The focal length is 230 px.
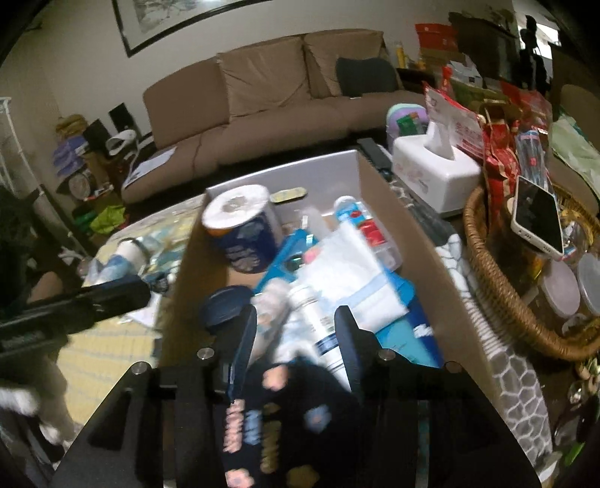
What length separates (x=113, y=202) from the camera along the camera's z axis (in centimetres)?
109.8

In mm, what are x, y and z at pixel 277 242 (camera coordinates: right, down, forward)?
(-25, -11, 334)

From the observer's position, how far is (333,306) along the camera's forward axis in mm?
188

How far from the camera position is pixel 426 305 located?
0.615ft

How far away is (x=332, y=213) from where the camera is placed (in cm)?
38.7

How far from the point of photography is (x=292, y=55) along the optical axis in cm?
103.9

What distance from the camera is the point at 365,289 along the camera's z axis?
179 millimetres

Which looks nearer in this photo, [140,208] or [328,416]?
[328,416]

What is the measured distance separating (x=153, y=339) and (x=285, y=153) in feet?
2.946

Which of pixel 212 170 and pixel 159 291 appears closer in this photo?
pixel 159 291

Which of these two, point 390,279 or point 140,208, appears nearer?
point 390,279

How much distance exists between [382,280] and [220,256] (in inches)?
10.03

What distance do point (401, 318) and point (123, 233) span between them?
2.491 feet

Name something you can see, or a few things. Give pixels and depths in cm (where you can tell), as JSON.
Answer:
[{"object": "white folded packet", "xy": [349, 270], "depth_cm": 19.2}, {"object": "white tissue box", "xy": [435, 173], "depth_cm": 29.7}, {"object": "dark blue round lid", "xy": [225, 304], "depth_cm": 22.7}, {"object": "phone", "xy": [536, 214]}, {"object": "cardboard box", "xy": [420, 266], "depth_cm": 19.7}, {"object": "brown sofa", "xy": [263, 90], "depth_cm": 113.5}]

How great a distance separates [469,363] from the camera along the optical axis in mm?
116

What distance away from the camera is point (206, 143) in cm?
100.9

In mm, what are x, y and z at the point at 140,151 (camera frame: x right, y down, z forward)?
(-1007, -644, 1163)

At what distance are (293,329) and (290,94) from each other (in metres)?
1.397
